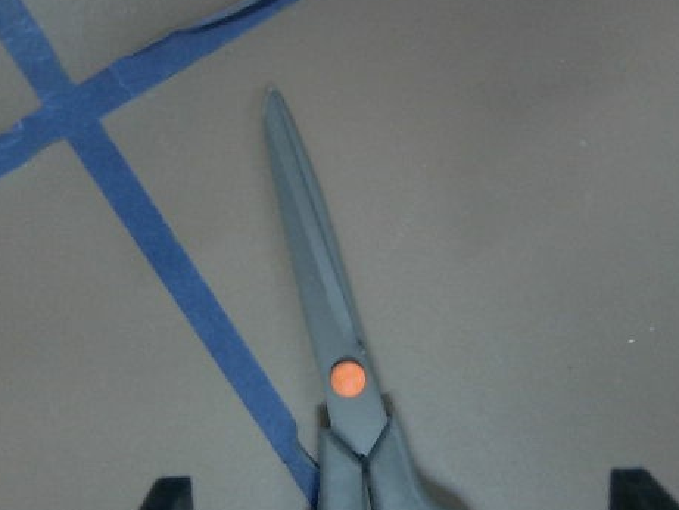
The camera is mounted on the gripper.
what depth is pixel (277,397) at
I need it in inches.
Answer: 7.9 in
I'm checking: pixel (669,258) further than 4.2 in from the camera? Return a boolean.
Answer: true
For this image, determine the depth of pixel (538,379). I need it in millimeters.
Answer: 205 mm
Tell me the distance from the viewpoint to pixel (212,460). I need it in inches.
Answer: 8.0 in
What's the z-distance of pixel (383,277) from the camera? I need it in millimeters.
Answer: 195 mm
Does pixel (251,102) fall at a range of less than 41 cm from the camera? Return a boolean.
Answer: true
